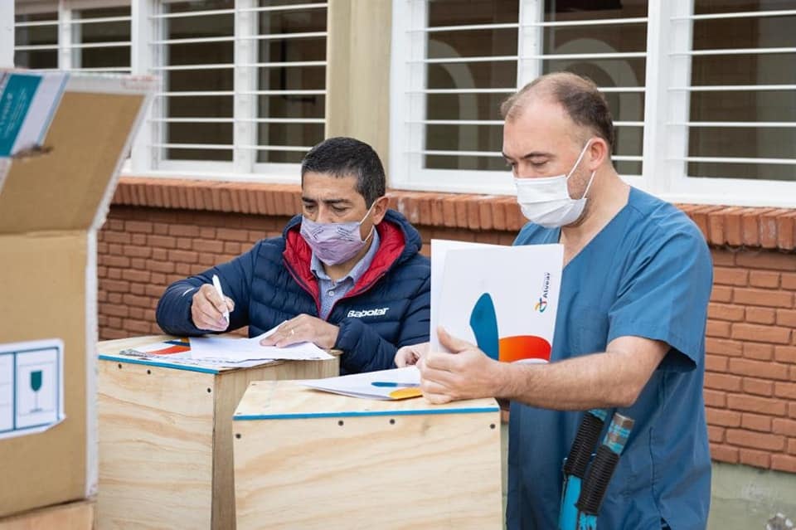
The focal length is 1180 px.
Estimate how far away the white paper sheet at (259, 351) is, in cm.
296.5
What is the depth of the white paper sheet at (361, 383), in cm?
249.6
